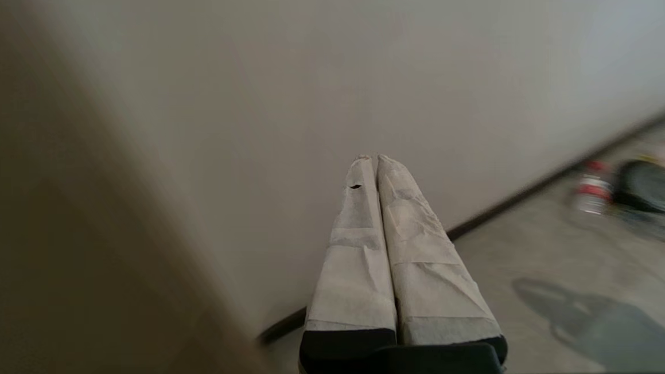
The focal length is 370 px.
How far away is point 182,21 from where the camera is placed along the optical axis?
352 mm

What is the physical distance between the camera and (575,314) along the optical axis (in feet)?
2.460

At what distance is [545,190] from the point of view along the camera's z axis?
981 millimetres

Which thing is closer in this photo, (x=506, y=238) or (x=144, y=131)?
(x=144, y=131)

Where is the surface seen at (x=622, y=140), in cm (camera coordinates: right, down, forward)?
(85.7, -13.7, 107.2)

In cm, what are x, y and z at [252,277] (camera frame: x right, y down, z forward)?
(-12.6, 14.2, 59.1)

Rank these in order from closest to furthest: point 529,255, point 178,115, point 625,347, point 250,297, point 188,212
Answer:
point 178,115 < point 188,212 < point 250,297 < point 625,347 < point 529,255

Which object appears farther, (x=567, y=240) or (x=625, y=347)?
(x=567, y=240)

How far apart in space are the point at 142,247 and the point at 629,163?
107.3 centimetres

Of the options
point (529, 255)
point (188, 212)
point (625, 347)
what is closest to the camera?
point (188, 212)

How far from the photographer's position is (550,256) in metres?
0.842

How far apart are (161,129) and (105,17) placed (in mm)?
112

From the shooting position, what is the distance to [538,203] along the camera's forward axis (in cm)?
95.2

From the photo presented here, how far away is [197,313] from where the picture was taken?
1.824 feet

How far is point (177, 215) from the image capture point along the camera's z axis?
17.67 inches

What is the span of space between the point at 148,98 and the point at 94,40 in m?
0.066

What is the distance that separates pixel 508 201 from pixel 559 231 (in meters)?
0.135

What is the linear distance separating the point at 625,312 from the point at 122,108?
948 mm

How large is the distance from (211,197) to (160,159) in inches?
3.43

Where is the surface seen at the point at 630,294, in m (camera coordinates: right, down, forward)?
(0.631, 0.228, 0.768)

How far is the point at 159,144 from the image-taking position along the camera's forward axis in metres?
0.390

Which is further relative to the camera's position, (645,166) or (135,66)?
(645,166)

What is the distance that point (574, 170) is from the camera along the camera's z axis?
101.8cm
